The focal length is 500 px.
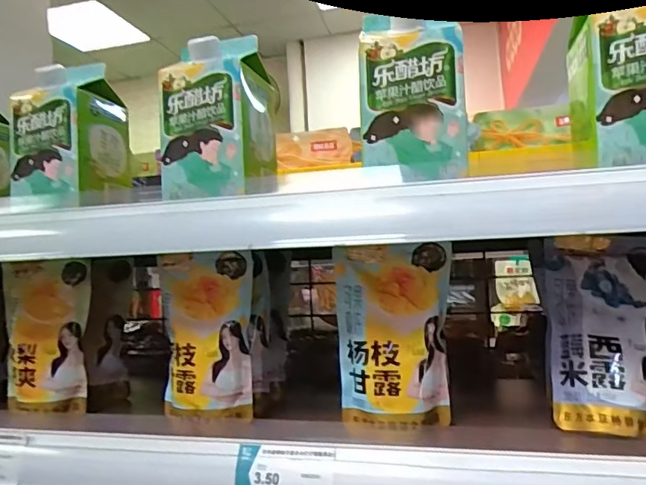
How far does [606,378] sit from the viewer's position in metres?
0.34

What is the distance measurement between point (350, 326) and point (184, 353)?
13.2 centimetres

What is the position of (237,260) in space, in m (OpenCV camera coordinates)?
(-0.069, 0.014, 0.404)

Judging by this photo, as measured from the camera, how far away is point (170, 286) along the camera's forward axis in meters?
0.42

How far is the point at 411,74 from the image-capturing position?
34.8 centimetres

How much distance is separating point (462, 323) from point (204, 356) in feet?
1.16

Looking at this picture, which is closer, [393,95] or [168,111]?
[393,95]

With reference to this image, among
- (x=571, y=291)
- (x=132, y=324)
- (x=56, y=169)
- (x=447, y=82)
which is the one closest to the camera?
(x=447, y=82)

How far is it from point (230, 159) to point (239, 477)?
22.7 centimetres

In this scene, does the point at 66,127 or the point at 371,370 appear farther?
the point at 66,127

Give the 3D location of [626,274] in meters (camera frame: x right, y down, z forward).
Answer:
(0.228, 0.024, 0.378)

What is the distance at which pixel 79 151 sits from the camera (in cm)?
42.7

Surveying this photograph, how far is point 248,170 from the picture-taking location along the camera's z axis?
15.11 inches

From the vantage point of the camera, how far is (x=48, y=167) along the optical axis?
1.402 ft

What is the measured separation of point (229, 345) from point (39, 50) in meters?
0.64

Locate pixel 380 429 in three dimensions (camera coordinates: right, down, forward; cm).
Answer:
(4.1, 13.3, 35.8)

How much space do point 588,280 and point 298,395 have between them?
286 mm

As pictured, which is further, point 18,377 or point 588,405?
point 18,377

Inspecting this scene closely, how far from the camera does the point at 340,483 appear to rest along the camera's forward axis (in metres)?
0.33

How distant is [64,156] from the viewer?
424mm

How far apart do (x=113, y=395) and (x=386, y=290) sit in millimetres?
281

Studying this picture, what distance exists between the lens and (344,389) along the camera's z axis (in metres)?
0.38

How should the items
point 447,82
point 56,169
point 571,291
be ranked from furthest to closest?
point 56,169 → point 571,291 → point 447,82
